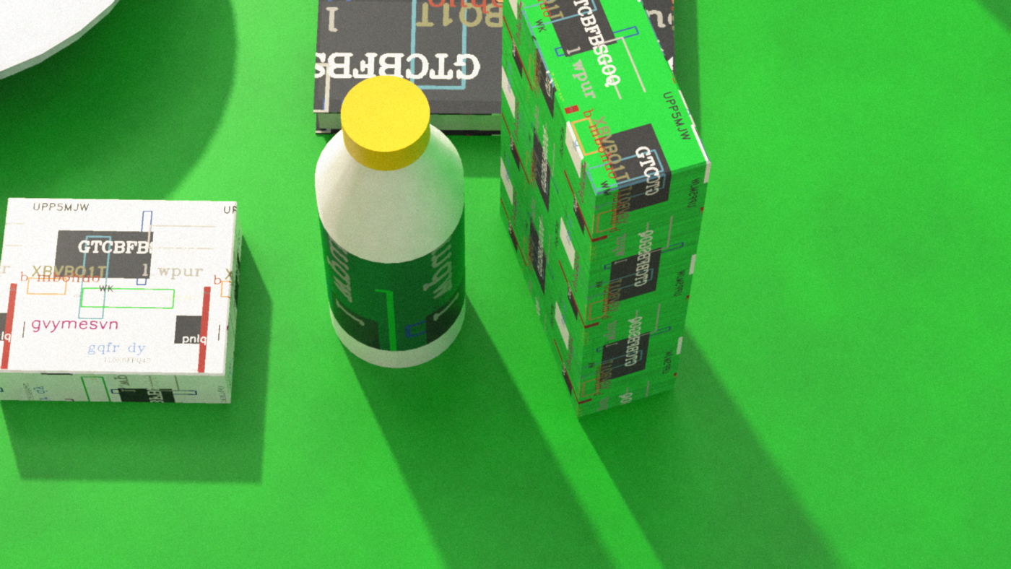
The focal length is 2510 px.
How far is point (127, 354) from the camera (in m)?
0.936
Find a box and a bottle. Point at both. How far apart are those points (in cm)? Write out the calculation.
Box: pixel (600, 192), depth ≈ 80.0 cm
Bottle: pixel (392, 227), depth ≈ 86.9 cm
Offset in the image plane ≈ 7.0 cm
Depth offset = 86.9 − 80.0 = 6.9 cm
Straight-line distance = √(offset in the image plane² + depth offset²) = √(7.0² + 6.9²) = 9.8 cm
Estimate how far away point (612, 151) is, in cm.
80.7
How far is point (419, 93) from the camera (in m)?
0.850
